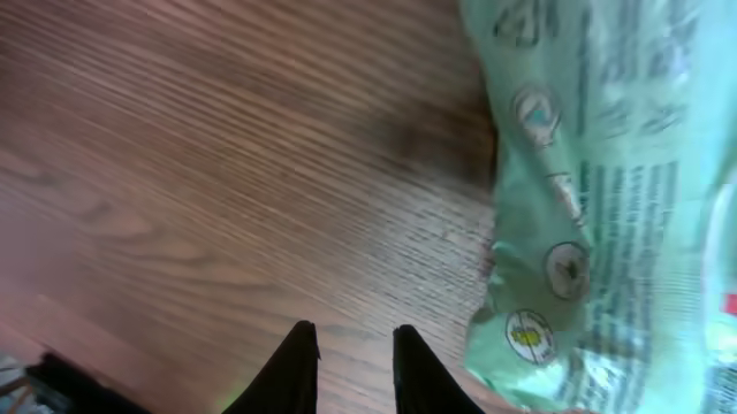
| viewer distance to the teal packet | 3.3 in. |
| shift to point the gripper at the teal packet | 2.1 in right and 0.4 in up. |
